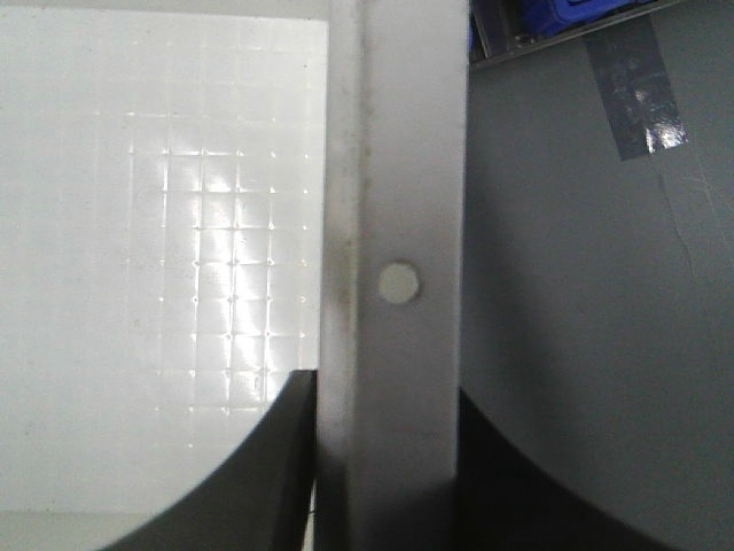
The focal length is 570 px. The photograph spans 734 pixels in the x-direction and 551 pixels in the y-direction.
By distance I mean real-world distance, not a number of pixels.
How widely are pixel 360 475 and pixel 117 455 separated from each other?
0.473 meters

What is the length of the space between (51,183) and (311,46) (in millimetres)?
287

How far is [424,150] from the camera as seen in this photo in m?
0.074

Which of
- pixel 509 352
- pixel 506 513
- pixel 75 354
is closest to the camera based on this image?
pixel 506 513

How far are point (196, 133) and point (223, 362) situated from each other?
0.205 metres

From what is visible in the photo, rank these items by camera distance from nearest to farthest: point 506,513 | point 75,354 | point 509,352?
point 506,513, point 75,354, point 509,352

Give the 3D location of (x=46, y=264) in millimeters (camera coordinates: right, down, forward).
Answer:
(-285, 6, 511)

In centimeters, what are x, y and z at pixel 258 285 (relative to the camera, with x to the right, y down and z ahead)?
(-10.3, 2.7, 54.6)

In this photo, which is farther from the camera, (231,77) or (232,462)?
(231,77)

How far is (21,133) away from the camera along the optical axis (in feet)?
1.627

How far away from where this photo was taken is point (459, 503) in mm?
76

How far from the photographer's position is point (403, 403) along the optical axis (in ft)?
0.253

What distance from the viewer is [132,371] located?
454mm

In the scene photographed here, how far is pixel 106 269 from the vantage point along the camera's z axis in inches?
19.08

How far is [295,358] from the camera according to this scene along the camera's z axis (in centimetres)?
57.1

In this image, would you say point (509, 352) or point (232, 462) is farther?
point (509, 352)

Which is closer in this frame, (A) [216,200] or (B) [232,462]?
(B) [232,462]

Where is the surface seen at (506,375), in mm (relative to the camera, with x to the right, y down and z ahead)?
(261, 220, 1060)

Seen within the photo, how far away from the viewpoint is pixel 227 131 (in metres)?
0.533

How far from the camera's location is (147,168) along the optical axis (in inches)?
19.48

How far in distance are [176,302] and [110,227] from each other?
0.293ft

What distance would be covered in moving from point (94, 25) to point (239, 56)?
12.8 cm
